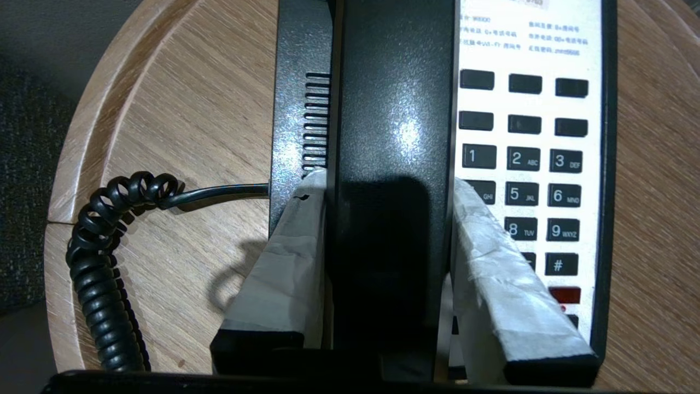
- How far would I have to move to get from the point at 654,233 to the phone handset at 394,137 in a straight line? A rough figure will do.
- 0.21 metres
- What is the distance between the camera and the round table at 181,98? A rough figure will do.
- 0.18 metres
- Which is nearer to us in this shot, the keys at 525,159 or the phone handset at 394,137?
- the phone handset
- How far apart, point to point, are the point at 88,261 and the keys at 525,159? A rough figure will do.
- 0.20 metres
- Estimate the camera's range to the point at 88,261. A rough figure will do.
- 0.15 metres
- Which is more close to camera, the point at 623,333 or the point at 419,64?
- the point at 419,64
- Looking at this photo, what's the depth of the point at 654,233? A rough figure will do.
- 0.22 metres
